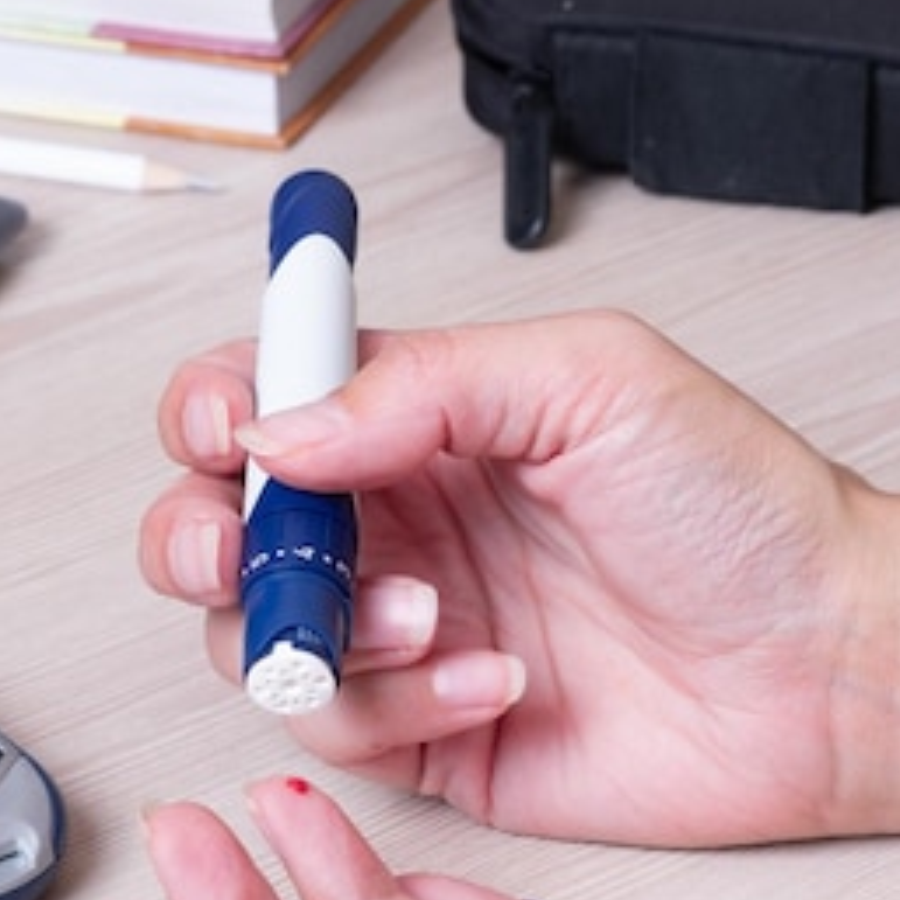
Which is nearest the camera out of the spot at pixel x=758, y=187 and the spot at pixel x=54, y=894?
spot at pixel x=54, y=894

How much distance separates the camera from the lancing device, in centimetres? Digits only.
82.5

Say the depth of the spot at pixel x=50, y=674. (Unit: centimetres) Digits only.
87.0

I need to know if the spot at pixel x=285, y=537 is closer than 30 cm to the camera. Answer yes or no.
no

